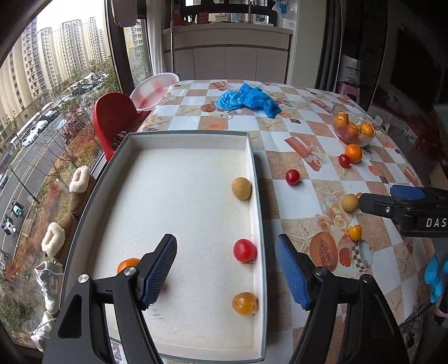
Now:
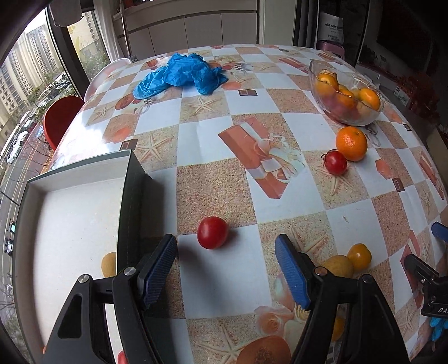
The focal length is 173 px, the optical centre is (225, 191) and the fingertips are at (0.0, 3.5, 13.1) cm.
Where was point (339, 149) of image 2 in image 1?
[346, 154]
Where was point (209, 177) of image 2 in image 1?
[283, 157]
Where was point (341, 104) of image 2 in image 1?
[348, 132]
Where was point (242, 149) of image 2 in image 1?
[298, 149]
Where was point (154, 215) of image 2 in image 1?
[257, 169]
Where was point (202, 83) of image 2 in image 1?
[270, 110]
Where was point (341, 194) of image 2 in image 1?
[348, 175]
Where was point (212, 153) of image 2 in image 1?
[283, 148]
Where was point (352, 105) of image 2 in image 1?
[355, 133]
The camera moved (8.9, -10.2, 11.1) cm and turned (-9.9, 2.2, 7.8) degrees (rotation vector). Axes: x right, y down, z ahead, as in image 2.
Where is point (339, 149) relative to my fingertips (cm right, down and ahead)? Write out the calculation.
Same point in image 1: (346, 154)
Lens distortion: too large to triangulate
Depth by eye ~ 15.2 cm
Right of the camera ~ 12.1 cm
Down from the camera ~ -4.5 cm
From the fingertips = (right, down, depth) - fingertips = (12.1, -4.5, 15.2) - (0.0, 3.5, 13.1) = (12.1, -8.0, 2.1) cm
Between the fingers? no
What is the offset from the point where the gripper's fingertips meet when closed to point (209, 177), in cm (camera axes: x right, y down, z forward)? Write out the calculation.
Same point in image 1: (283, 157)
Lens distortion: too large to triangulate
Depth by eye ~ 15.2 cm
Right of the camera = (x - centre x) * depth / focal length = (209 - 225) * 15.2 / 173 = -1.4 cm
Down from the camera = (y - centre y) * depth / focal length = (177 - 191) * 15.2 / 173 = -1.2 cm
From the fingertips = (right, down, depth) - fingertips = (-1.4, -1.2, 15.2) - (0.0, 3.5, 13.1) = (-1.4, -4.7, 2.1) cm
Between the fingers? no
